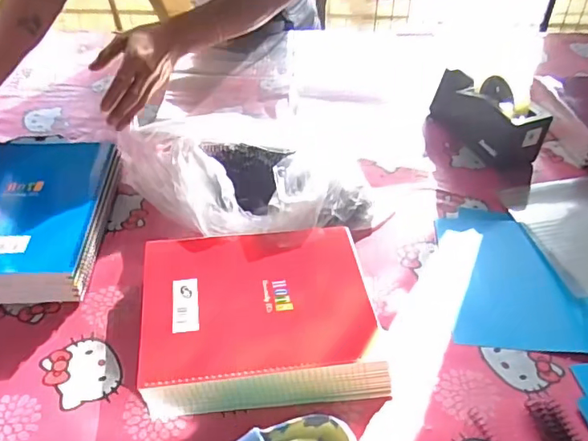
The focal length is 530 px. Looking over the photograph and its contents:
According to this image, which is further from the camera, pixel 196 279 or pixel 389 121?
pixel 389 121

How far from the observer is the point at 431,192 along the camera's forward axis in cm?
80.8

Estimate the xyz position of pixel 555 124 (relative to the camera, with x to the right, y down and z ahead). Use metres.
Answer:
(0.452, -0.166, 0.914)

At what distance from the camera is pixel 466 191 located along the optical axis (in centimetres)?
82.2

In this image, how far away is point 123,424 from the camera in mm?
520

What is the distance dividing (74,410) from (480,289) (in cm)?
48.9

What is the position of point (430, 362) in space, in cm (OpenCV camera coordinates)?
(15.2, 15.7, 58.8)

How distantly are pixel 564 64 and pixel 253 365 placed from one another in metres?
1.099

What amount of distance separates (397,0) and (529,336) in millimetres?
1511

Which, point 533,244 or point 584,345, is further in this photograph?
point 533,244

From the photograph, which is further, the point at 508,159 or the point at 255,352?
the point at 508,159

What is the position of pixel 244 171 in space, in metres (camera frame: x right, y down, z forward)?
(-0.071, -0.070, 0.750)

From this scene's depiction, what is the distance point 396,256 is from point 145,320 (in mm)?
336

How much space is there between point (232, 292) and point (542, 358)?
14.10 inches

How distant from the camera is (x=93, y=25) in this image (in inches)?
68.59

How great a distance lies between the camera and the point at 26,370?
56.5 centimetres

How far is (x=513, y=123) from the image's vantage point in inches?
32.02

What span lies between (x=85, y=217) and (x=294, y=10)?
83.7cm

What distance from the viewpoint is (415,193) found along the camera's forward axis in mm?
801

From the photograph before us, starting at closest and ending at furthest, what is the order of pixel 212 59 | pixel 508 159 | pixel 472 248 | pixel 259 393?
pixel 259 393 < pixel 472 248 < pixel 508 159 < pixel 212 59

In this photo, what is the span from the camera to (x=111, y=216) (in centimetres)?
74.2

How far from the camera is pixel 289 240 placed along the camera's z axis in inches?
26.04

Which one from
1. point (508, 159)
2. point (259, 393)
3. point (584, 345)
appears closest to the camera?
point (259, 393)
